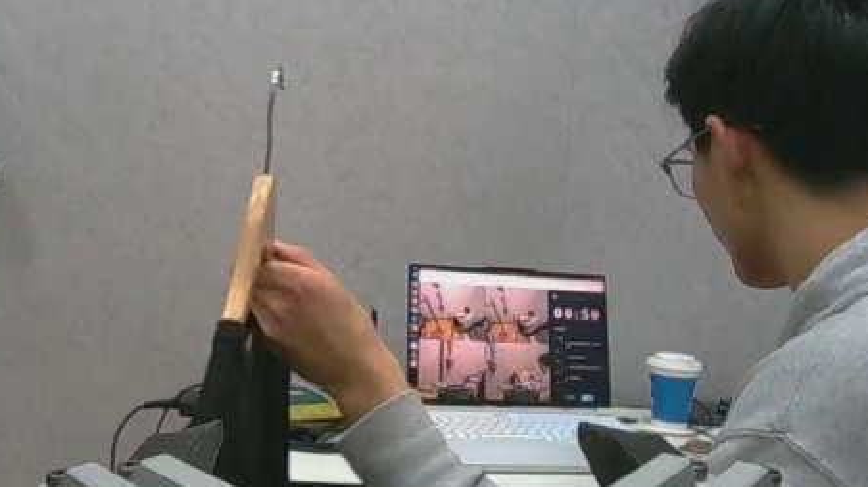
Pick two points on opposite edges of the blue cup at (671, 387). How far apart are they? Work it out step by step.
Actual size ≈ 11.6 cm
Edge pixels: (666, 422), (676, 354)
Size in the image = sqrt((676 - 666)^2 + (422 - 354)^2) = 69 px
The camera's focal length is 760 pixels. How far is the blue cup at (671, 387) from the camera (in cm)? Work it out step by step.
Depth = focal length * actual size / size in the image = 760 * 11.6 / 69 = 127.8 cm
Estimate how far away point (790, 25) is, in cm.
56.4
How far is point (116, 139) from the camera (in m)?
1.381
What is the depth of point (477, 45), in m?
1.410
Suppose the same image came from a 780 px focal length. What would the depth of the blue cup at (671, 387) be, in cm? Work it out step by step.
Depth = focal length * actual size / size in the image = 780 * 11.6 / 69 = 131.1 cm
